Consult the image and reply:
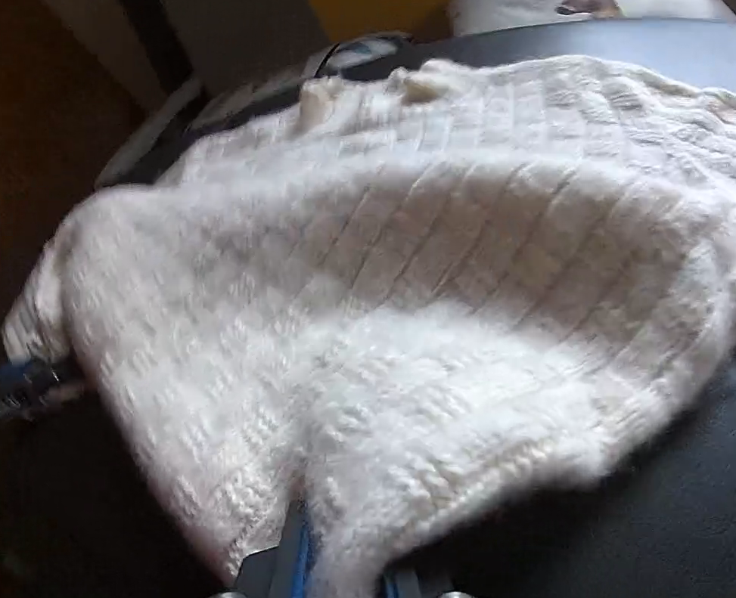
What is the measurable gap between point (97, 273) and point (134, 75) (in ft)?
4.861

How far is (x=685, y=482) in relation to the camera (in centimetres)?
12.0

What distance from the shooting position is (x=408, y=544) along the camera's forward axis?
0.084m

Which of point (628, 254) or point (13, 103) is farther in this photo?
point (13, 103)

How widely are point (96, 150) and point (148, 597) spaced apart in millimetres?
1547

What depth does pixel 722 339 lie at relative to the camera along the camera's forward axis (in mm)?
122

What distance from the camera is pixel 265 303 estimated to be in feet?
0.659

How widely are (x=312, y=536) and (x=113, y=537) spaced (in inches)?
7.22

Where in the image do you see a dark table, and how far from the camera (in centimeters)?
(731, 466), 11.5 centimeters

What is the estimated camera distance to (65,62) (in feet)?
3.851

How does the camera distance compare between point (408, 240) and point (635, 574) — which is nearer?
point (635, 574)

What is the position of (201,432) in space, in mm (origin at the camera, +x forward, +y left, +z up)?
(153, 60, -47)

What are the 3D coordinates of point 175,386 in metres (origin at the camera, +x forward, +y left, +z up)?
(0.175, 0.078, -0.034)

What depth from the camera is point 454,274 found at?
0.177m

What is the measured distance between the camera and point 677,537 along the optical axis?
0.110m

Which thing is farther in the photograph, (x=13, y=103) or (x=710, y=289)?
(x=13, y=103)

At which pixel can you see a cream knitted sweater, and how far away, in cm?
(428,255), 18.3 cm

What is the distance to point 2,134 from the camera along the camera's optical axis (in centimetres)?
97.8

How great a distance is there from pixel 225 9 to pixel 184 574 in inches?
44.70
